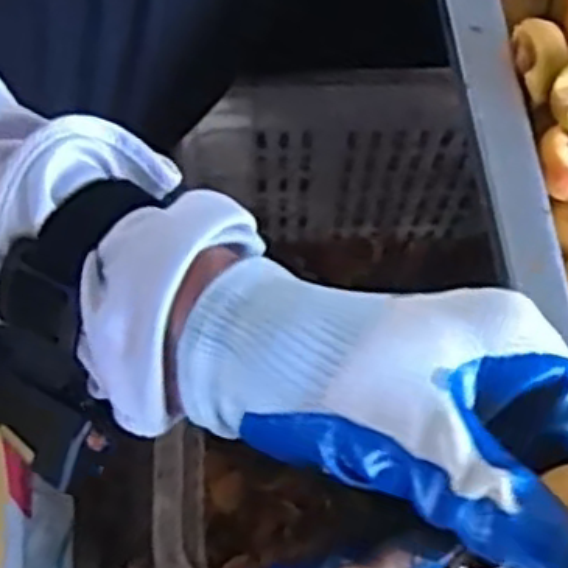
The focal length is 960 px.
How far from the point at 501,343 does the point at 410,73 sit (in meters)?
0.433

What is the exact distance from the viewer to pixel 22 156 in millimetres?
330

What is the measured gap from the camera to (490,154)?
18.41 inches

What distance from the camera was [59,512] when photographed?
58.4 centimetres

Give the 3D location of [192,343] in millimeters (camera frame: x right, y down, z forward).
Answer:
(-29, 19, 301)

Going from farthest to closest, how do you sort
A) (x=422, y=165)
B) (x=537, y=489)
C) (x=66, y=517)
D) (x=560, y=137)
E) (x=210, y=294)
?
1. (x=422, y=165)
2. (x=66, y=517)
3. (x=560, y=137)
4. (x=210, y=294)
5. (x=537, y=489)

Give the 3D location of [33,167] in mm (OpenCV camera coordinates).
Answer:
(-84, -39, 328)

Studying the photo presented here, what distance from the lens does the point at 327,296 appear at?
0.299 meters

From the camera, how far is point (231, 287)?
0.984ft

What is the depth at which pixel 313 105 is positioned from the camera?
2.256ft

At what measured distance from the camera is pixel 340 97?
68.1 centimetres

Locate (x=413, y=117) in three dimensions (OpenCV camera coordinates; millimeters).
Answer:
(93, -119, 701)

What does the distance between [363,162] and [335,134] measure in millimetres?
44

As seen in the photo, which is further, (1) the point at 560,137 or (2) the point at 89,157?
(1) the point at 560,137

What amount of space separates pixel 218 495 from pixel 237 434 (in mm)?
423

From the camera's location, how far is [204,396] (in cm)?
31.3

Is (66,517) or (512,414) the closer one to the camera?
(512,414)

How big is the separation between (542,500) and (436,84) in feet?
1.539

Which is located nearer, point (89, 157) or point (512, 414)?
point (512, 414)

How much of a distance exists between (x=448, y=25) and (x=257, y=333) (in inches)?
10.17

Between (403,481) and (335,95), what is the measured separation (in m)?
0.451

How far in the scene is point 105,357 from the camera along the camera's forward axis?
0.318 m

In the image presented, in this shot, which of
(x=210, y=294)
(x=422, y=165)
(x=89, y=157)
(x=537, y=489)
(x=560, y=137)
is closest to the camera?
(x=537, y=489)
